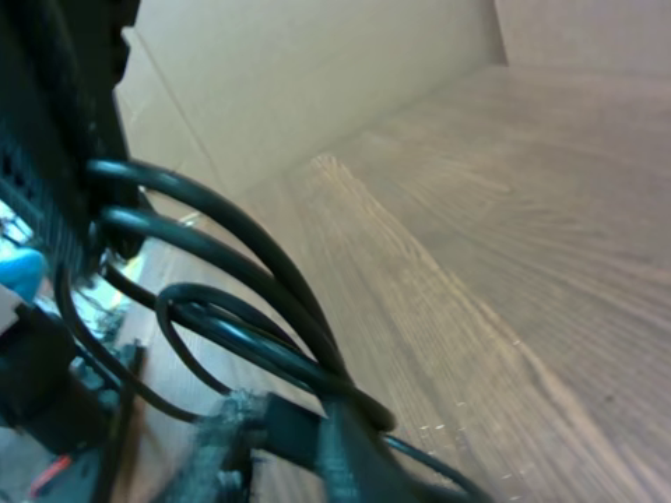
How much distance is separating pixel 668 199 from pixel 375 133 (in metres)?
0.557

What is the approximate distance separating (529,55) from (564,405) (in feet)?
2.367

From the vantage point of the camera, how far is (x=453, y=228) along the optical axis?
1.675ft

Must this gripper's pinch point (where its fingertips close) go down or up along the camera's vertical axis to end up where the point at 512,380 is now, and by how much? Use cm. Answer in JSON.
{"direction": "down", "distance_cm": 5.5}

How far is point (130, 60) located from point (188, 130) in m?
0.156

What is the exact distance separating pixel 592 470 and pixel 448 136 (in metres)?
0.561

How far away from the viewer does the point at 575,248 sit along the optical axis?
1.343ft

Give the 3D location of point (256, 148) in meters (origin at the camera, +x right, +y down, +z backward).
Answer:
(-0.160, -0.207, -0.905)

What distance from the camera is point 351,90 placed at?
90.3 centimetres

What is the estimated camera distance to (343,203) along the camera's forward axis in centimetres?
68.9

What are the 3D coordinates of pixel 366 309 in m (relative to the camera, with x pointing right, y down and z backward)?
(0.030, 0.057, -0.456)

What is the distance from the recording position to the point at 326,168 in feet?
2.788

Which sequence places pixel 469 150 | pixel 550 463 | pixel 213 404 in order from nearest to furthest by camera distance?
pixel 550 463
pixel 213 404
pixel 469 150

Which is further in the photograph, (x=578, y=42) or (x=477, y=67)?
(x=477, y=67)

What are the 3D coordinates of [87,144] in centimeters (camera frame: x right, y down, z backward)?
(-5.2, -2.2, -9.1)

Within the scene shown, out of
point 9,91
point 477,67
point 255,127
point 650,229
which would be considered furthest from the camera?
point 477,67

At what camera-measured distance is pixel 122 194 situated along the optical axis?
93mm

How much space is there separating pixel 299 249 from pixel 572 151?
348 mm

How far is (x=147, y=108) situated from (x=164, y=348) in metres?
0.496

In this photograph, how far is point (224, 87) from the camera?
842 mm

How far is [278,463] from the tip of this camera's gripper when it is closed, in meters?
0.284

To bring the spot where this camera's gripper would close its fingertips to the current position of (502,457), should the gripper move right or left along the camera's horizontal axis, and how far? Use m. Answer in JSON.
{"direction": "right", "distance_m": 0.109}

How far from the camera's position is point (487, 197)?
1.752ft

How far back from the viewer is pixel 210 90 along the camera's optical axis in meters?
0.837

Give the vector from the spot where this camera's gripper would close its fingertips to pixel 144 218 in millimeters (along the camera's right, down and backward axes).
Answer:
(-29, -41, 8)

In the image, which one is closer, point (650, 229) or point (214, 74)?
point (650, 229)

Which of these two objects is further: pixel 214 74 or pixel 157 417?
pixel 214 74
